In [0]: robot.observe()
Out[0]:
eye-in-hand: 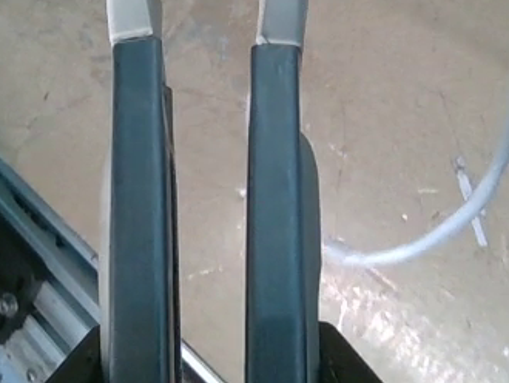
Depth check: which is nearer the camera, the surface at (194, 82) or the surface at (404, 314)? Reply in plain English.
The surface at (404, 314), I think.

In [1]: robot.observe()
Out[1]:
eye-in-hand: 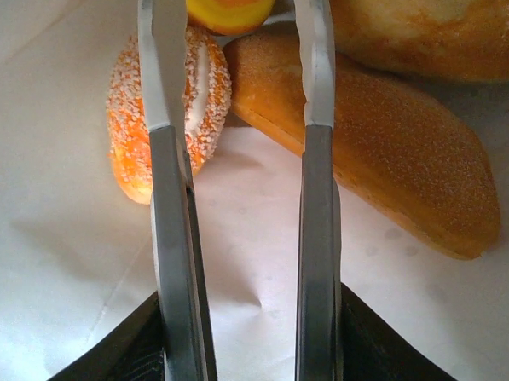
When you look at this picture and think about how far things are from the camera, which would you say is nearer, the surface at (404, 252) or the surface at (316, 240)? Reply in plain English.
The surface at (316, 240) is the nearer one.

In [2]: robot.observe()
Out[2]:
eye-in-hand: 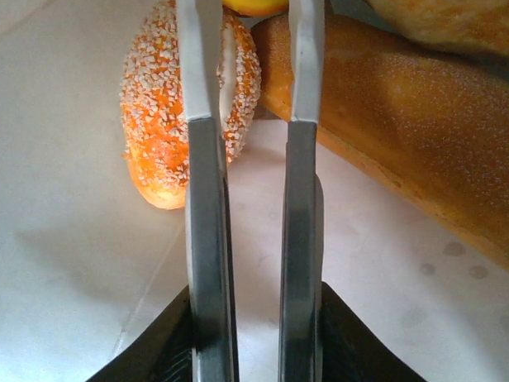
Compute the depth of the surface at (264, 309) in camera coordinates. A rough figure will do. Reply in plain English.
216 millimetres.

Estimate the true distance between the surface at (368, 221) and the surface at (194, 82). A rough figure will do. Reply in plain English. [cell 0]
117 millimetres or so.

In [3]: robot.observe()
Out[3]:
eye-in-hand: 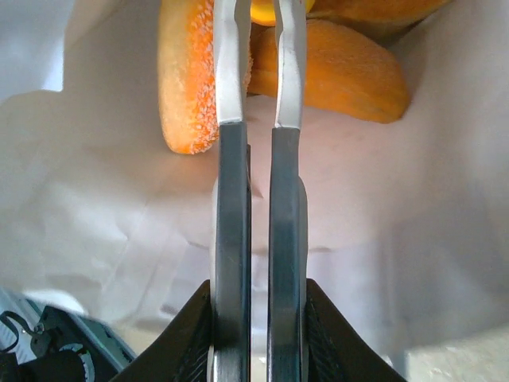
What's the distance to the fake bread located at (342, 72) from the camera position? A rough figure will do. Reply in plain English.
I'd say 153 millimetres.

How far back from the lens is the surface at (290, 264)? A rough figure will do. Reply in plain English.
Around 77 millimetres.

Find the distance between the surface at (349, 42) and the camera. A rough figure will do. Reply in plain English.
It's roughly 156 millimetres from the lens.

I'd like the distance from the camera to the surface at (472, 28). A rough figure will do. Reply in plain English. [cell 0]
It's about 256 millimetres away.

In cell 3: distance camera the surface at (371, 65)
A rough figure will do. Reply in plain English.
It's roughly 156 millimetres from the lens.

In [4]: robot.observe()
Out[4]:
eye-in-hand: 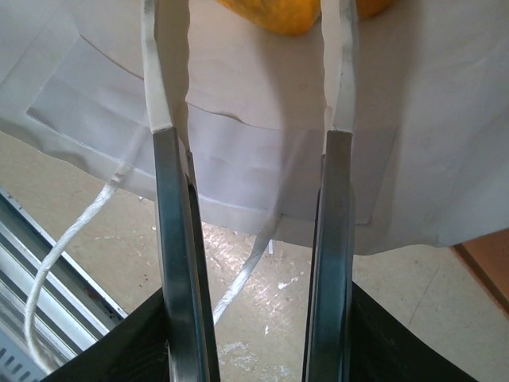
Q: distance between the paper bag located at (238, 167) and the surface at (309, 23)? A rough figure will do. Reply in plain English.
About 107 millimetres apart.

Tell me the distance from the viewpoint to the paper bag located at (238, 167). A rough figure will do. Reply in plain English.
230 millimetres, roughly.

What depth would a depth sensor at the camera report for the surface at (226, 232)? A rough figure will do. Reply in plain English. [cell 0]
322 millimetres from the camera.

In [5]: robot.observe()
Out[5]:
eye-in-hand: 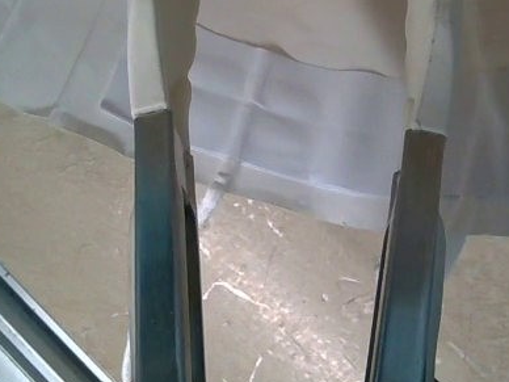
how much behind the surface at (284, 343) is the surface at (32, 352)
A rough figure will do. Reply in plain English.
Depth difference is 52 millimetres.

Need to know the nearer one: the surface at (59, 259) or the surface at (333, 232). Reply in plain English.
Looks like the surface at (333, 232).

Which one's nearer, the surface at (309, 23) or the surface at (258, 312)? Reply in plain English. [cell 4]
The surface at (309, 23) is closer to the camera.

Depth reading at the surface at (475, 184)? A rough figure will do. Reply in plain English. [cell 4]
That's 208 millimetres.

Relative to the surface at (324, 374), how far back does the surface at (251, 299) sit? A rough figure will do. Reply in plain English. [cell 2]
140 millimetres more distance.

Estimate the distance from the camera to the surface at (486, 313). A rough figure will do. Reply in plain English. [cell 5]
Estimated at 234 millimetres.

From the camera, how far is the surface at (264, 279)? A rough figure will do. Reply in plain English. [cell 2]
Approximately 216 millimetres.

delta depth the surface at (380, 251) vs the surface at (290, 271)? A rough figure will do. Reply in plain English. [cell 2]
Around 97 millimetres, I think.

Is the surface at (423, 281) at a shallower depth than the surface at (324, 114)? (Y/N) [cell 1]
N

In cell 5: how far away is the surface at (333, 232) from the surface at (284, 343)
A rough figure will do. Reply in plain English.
About 66 millimetres apart.

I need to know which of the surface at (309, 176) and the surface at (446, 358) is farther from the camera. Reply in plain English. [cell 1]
Farther: the surface at (446, 358)

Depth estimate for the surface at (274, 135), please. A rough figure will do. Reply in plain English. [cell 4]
226 millimetres.

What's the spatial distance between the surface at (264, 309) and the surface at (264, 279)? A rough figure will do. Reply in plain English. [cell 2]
That's roughly 19 millimetres.

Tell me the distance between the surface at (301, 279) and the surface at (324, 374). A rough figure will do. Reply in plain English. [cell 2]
Somewhere around 23 millimetres.

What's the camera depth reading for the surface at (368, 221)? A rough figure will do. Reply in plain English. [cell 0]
It's 284 millimetres away.

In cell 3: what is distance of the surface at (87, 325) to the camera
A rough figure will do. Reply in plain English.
About 388 millimetres from the camera.

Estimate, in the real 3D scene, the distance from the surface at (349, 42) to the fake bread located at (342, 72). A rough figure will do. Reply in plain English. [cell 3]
Just about 17 millimetres.

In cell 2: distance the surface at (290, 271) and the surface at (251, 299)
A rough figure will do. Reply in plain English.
Best guess: 145 millimetres.

